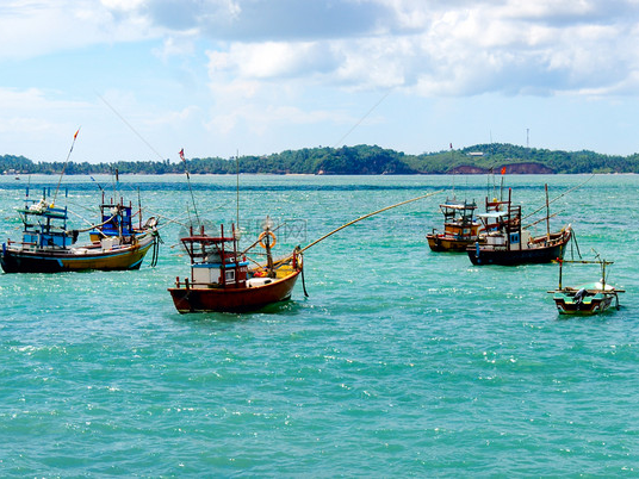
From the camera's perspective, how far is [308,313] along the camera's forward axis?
1548 inches

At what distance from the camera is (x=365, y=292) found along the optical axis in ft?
150

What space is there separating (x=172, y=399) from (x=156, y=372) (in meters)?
3.11

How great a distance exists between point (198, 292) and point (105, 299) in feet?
24.3

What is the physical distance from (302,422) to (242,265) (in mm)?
16435

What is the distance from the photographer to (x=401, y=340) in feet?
111

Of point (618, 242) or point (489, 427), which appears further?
point (618, 242)

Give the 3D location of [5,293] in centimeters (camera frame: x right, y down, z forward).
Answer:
(-1592, 276, 4456)

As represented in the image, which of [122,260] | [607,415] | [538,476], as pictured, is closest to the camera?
[538,476]

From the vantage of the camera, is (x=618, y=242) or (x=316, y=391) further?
(x=618, y=242)

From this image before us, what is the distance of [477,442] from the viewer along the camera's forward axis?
74.1 ft

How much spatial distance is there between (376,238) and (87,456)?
59.7 meters

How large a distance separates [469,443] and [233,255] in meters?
18.2

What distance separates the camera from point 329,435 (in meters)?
22.8

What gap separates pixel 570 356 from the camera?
31.3 metres

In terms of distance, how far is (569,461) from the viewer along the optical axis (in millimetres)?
21633

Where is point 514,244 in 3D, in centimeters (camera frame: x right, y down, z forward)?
(1267, 35, 6010)

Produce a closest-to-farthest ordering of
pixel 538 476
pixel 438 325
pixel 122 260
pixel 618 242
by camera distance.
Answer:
pixel 538 476 → pixel 438 325 → pixel 122 260 → pixel 618 242

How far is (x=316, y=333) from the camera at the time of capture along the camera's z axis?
34.9m

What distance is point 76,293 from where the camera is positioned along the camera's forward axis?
44.8 metres

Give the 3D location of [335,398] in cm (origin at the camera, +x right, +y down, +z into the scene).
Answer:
(45, 457, 2596)

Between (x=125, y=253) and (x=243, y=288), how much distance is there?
1862 centimetres

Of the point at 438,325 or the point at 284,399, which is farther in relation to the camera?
the point at 438,325
